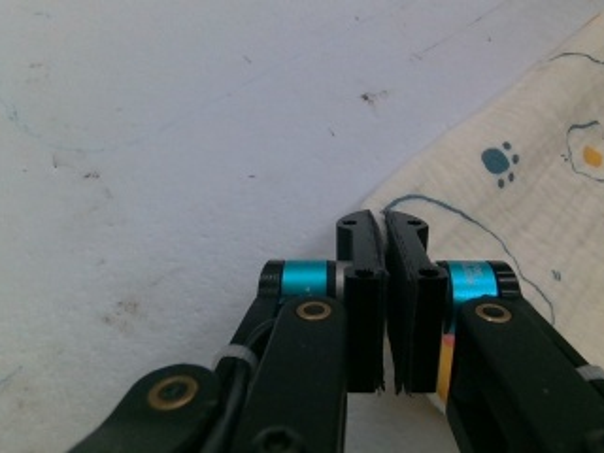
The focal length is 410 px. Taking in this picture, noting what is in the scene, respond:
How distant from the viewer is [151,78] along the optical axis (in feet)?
0.592

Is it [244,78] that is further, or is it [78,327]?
[244,78]

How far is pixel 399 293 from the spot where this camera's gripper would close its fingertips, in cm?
2.9

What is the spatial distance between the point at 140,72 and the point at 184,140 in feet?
0.143

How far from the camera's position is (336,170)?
160mm

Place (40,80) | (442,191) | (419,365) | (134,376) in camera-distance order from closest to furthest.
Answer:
(419,365)
(134,376)
(442,191)
(40,80)

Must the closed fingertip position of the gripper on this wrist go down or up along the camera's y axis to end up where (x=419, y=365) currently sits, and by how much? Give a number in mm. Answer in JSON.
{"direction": "down", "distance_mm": 20}

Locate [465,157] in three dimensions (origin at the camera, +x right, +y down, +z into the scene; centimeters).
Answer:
(6.3, -2.7, 15.3)

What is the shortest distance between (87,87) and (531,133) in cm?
18.4

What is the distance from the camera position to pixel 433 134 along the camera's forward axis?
0.172m

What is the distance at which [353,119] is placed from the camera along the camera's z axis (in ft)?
0.572

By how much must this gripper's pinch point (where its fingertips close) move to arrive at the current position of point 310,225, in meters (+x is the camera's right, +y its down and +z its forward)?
(-0.016, -0.008, 0.035)

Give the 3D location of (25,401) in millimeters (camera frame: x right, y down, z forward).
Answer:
(-74, 47, 117)

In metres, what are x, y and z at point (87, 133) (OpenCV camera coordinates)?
(-0.081, -0.036, 0.164)

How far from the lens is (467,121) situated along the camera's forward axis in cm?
17.5

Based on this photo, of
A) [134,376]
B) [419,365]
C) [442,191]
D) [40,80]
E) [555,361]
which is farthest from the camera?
[40,80]

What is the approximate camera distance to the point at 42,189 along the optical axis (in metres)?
0.150

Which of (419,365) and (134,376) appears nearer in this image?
(419,365)

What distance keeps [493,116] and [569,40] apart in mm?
90

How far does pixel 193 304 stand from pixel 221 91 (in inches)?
3.73

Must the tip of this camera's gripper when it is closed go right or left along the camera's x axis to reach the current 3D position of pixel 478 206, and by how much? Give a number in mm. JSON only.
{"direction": "right", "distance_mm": 43}

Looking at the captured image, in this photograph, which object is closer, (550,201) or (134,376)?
(134,376)

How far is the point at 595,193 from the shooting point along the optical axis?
0.507 feet

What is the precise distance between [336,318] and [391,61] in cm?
16.4

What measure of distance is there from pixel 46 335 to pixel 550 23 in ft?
0.909

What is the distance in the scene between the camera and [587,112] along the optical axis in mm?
173

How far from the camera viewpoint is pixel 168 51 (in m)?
0.190
